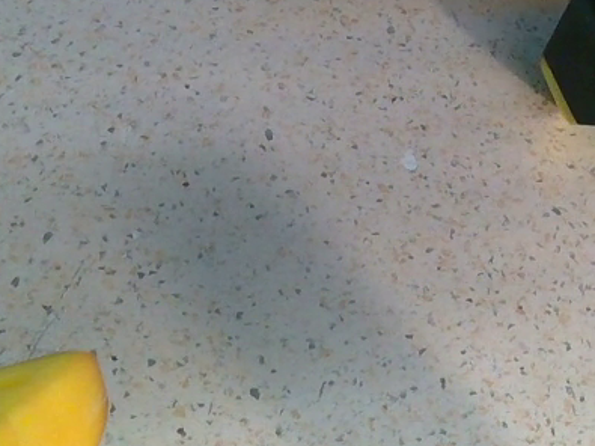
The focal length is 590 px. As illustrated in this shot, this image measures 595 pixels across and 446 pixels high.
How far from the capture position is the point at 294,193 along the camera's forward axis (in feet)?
0.814

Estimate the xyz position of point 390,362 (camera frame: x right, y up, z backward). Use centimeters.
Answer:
(3.7, -5.4, -23.2)

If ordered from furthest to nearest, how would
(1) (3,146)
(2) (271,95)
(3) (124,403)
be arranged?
1. (2) (271,95)
2. (1) (3,146)
3. (3) (124,403)

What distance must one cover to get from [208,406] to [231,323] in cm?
3.0

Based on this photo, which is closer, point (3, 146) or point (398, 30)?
point (3, 146)

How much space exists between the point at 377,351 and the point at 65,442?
0.519 feet

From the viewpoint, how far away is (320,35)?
274 millimetres

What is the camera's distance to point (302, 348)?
229mm

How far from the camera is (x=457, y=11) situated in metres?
0.290

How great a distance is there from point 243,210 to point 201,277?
0.032 m

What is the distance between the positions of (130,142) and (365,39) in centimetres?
11.9

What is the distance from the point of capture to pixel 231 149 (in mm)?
250

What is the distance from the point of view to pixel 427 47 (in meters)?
0.281

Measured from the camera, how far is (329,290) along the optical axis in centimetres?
23.8

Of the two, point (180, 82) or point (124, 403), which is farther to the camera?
point (180, 82)

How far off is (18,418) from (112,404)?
0.146 meters

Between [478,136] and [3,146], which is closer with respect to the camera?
[3,146]

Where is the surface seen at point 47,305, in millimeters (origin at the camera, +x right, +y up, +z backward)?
(-89, -29, -223)

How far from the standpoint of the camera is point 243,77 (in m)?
0.262

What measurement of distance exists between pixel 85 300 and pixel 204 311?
4.3cm

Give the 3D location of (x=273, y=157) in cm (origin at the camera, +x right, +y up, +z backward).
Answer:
(-1.0, 2.8, -25.2)

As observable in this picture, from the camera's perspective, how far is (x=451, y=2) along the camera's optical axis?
0.292m

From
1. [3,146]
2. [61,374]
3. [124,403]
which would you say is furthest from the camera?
[3,146]
